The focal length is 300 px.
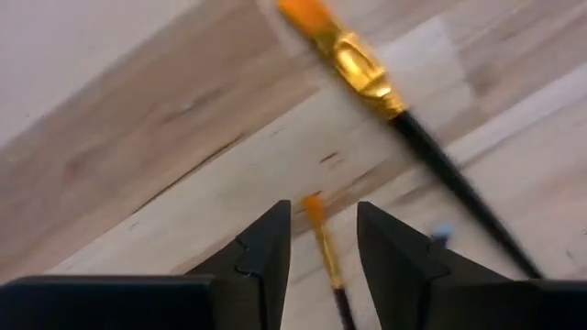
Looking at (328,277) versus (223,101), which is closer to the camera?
(223,101)

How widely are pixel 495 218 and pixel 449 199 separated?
0.022m

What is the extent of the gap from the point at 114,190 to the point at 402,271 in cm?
10.0

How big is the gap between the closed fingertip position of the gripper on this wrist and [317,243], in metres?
0.016

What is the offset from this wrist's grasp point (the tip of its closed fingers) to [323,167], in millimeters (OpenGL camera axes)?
(0, 19, -2)

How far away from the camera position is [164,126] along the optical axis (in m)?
0.102

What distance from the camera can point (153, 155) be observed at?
105mm

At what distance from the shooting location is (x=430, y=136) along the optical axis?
110 mm

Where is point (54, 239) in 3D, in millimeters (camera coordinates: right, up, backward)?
(-92, -27, -112)

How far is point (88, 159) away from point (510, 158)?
0.158 meters

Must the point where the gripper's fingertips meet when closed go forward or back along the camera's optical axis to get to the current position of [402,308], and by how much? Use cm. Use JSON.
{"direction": "back", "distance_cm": 4.1}

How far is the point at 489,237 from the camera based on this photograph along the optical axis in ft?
0.415

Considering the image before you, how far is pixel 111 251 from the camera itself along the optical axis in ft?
0.378

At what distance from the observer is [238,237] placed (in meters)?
0.076

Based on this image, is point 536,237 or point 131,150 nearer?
point 131,150

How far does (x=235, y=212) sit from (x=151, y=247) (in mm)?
36

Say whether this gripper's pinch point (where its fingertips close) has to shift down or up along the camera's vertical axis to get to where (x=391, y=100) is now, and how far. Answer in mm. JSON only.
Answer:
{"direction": "up", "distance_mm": 42}

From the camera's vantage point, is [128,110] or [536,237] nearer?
[128,110]

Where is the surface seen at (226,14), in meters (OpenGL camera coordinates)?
(-0.022, 0.048, -0.093)

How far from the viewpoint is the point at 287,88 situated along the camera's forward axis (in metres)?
0.102

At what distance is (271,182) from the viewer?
11.2 cm

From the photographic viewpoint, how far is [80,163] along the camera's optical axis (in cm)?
10.4

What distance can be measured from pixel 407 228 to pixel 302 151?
0.045 meters

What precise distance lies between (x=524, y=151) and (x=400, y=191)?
5.1 centimetres

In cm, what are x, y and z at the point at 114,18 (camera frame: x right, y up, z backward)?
(-5.6, 4.6, -9.1)
